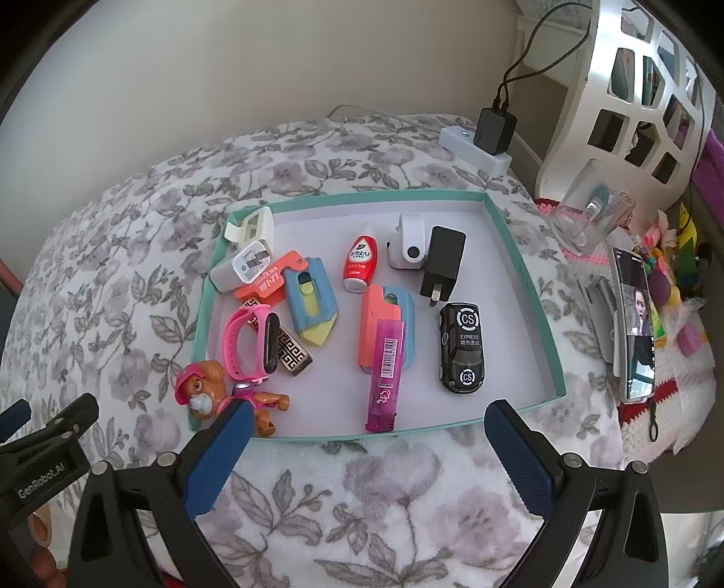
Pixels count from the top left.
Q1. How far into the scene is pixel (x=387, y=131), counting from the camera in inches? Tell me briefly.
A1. Somewhere near 15.7 inches.

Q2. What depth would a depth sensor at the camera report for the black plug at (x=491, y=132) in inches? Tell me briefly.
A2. Its depth is about 11.6 inches.

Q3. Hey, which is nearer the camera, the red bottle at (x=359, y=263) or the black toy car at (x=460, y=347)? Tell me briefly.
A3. It looks like the black toy car is nearer.

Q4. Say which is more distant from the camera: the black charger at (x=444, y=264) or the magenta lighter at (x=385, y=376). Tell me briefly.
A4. Farther: the black charger

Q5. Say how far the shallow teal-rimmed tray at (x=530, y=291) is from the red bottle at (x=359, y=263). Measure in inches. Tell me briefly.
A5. Roughly 6.2 inches in a straight line.

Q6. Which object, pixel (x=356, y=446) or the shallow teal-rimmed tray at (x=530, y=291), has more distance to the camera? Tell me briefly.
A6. The shallow teal-rimmed tray at (x=530, y=291) is the more distant one.

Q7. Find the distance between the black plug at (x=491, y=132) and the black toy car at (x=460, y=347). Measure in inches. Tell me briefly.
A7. Approximately 12.3 inches.

